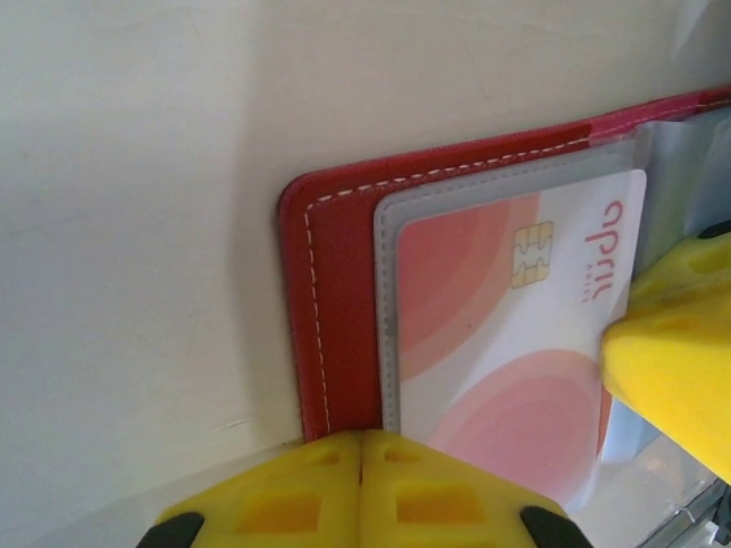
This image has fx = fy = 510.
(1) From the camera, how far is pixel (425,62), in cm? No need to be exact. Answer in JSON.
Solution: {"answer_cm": 7}
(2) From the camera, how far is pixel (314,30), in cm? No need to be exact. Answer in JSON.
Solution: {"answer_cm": 6}
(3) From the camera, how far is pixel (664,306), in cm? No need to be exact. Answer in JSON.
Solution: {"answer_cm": 10}
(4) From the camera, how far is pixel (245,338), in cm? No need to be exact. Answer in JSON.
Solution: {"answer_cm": 7}
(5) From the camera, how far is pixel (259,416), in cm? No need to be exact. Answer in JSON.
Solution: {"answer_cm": 8}
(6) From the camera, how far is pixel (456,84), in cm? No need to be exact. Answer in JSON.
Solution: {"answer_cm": 8}
